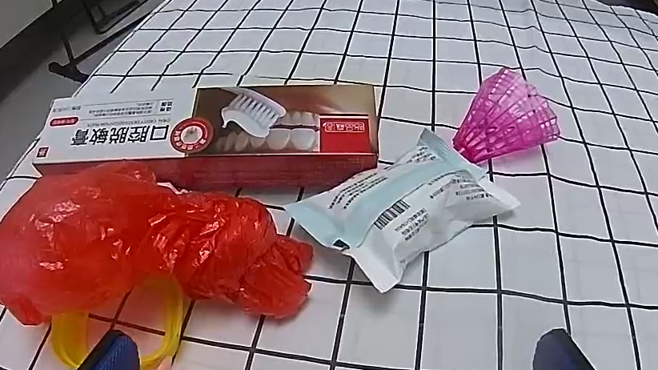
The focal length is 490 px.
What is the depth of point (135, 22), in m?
1.521
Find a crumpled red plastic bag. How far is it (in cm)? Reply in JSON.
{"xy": [142, 242], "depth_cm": 19.3}
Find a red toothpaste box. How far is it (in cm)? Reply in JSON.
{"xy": [214, 138], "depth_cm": 26.6}
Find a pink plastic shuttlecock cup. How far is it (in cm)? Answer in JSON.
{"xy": [507, 118], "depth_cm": 29.5}
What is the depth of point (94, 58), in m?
1.368
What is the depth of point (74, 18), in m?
1.612
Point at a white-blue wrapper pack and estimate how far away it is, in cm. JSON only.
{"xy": [407, 210], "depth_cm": 24.0}
